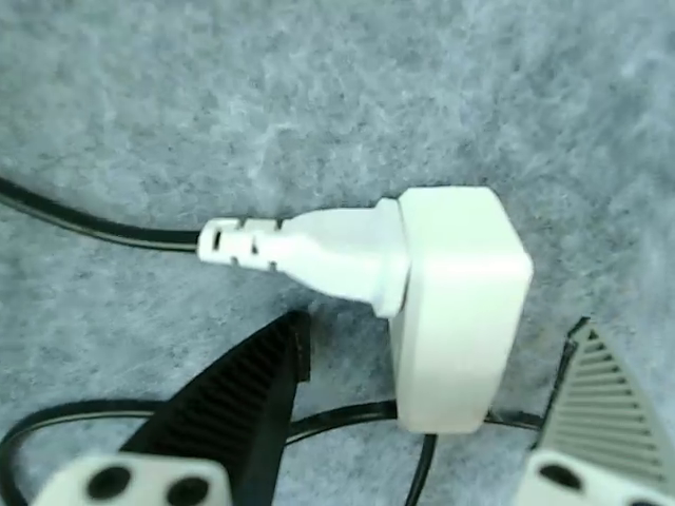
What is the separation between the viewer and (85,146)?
0.097 meters

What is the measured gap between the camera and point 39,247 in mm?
108

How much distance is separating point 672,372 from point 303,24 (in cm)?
15.0

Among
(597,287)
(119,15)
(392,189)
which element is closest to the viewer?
(119,15)

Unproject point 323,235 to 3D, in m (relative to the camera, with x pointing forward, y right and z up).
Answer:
(0.105, -0.003, 0.004)

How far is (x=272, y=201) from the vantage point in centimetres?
10.6

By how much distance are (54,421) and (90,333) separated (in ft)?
0.106

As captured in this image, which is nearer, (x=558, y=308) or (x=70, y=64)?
(x=70, y=64)

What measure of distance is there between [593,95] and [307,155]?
0.199ft

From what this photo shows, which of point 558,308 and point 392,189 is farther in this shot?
point 558,308

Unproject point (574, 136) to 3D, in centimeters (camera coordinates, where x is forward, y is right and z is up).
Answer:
(10.4, 5.2, 2.6)

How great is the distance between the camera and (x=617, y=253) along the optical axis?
0.402 feet

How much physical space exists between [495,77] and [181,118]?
63 millimetres

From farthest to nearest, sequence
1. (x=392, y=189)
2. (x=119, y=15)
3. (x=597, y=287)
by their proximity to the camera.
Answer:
(x=597, y=287), (x=392, y=189), (x=119, y=15)

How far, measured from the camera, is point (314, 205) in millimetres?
108

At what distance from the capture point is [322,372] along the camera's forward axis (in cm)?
13.5

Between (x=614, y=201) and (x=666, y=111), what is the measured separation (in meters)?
0.022

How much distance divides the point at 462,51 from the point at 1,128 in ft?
0.302

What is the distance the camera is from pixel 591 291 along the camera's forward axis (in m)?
0.129

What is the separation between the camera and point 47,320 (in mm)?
118

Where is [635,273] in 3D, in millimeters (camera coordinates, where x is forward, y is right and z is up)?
(126, 79, -5)

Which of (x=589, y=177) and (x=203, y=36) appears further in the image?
(x=589, y=177)

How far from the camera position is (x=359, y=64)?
0.092 m
